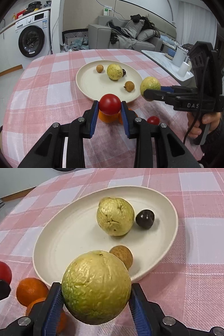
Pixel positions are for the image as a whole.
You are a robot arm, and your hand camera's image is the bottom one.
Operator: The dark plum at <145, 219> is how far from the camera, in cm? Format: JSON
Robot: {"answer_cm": 20.7}
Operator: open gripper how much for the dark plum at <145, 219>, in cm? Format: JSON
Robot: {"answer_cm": 2.3}
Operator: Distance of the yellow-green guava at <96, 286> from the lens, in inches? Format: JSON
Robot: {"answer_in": 3.8}
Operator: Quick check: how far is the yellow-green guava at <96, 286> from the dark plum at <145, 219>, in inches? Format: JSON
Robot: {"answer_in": 5.5}
